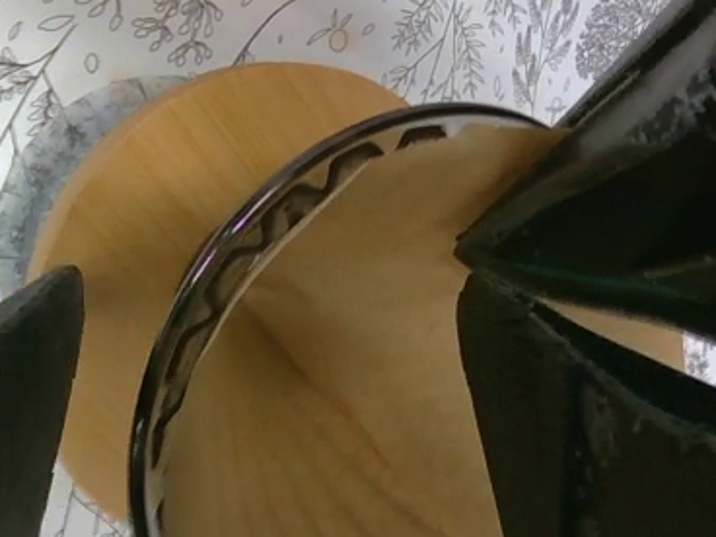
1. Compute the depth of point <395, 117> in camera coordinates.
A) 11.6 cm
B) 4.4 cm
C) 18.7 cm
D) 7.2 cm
A
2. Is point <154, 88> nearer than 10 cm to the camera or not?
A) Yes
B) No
B
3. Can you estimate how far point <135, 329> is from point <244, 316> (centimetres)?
2.7 cm.
